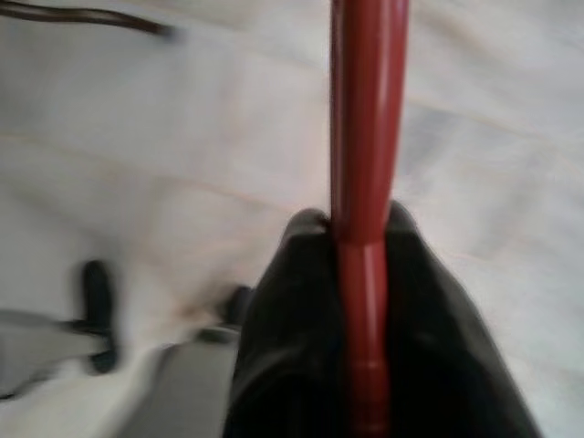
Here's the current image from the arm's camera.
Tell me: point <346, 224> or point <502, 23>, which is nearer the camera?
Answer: point <346, 224>
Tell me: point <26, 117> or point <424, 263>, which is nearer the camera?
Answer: point <424, 263>
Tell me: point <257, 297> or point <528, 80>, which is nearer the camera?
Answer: point <257, 297>
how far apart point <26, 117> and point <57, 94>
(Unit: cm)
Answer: 7.8 cm
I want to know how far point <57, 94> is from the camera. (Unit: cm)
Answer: 75.5 cm
